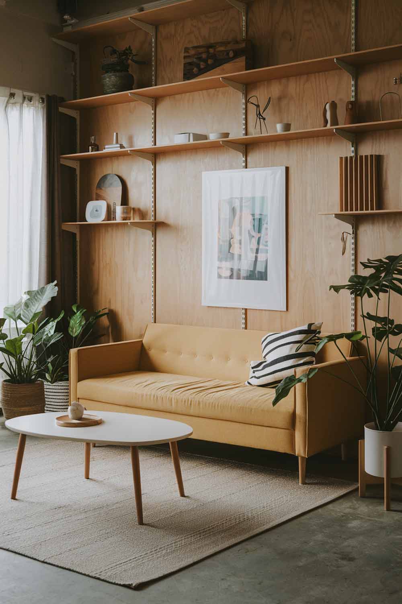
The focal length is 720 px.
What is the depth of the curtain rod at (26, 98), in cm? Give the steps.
Edge pixels: (8, 96), (44, 99)
Actual span ≈ 28.3 cm
Apparent span = √((44 - 8)² + (99 - 96)²) = 36 px
Depth = focal length × actual span / apparent span = 720 × 28.3 / 36 = 566.0 cm
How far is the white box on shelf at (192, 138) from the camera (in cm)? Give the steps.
Edge pixels: (174, 139), (207, 136)
Actual span ≈ 23.3 cm
Apparent span = √((207 - 174)² + (139 - 136)²) = 33 px
Depth = focal length × actual span / apparent span = 720 × 23.3 / 33 = 508.4 cm
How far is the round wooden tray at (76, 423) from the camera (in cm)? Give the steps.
Edge pixels: (55, 421), (103, 420)
Actual span ≈ 23.7 cm
Apparent span = √((103 - 55)² + (421 - 420)²) = 48 px
Depth = focal length × actual span / apparent span = 720 × 23.7 / 48 = 355.5 cm
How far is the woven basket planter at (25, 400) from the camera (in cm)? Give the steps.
Edge pixels: (0, 400), (45, 400)
Actual span ≈ 32.0 cm
Apparent span = 45 - 0 = 45 px
Depth = focal length × actual span / apparent span = 720 × 32.0 / 45 = 512.0 cm
